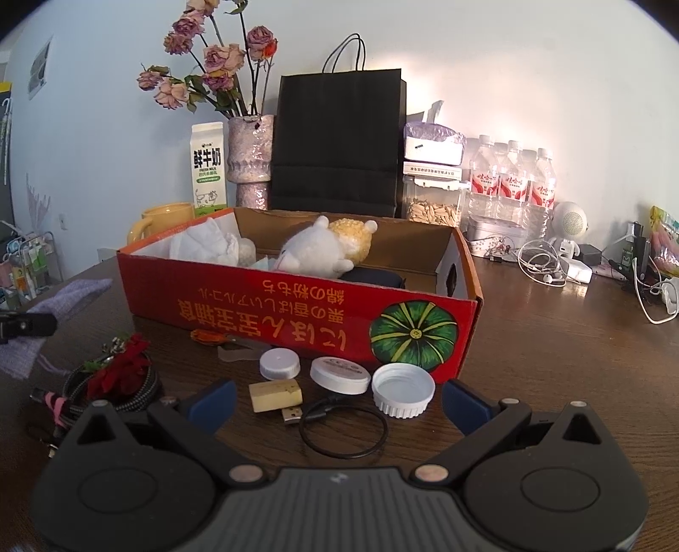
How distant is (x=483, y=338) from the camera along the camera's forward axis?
27.9cm

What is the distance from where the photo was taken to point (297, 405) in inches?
7.58

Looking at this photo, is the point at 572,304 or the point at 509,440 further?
the point at 572,304

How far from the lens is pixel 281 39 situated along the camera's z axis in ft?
1.771

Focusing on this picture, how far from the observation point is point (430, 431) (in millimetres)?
181

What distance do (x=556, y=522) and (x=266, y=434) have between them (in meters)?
0.167

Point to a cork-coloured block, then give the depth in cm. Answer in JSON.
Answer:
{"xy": [276, 395], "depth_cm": 18.4}

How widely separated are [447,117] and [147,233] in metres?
0.599

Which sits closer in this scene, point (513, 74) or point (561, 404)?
point (561, 404)

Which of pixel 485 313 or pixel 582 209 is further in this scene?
pixel 582 209

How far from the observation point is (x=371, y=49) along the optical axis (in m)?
0.510

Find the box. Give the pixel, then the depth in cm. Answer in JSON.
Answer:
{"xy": [296, 309], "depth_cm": 22.1}

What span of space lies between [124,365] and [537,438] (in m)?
0.218

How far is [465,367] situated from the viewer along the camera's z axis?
0.240 metres

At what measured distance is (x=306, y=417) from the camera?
18.4 centimetres

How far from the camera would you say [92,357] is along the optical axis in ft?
0.721

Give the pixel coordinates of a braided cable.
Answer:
(152, 388)

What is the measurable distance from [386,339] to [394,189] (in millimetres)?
400

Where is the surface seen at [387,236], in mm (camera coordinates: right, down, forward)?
(62, -92, 405)

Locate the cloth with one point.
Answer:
(63,297)

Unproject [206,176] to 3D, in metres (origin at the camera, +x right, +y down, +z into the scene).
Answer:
(-0.278, -0.272, 0.578)
